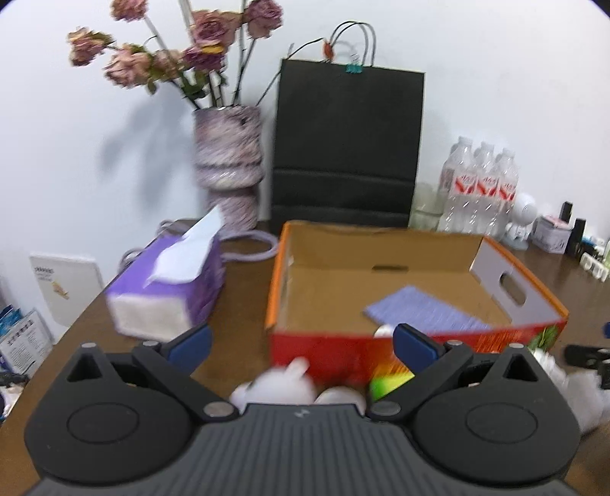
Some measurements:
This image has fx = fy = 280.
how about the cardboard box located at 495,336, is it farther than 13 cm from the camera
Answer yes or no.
yes

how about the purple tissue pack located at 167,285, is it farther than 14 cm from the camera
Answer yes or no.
yes

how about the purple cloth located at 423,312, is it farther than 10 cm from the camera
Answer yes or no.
yes

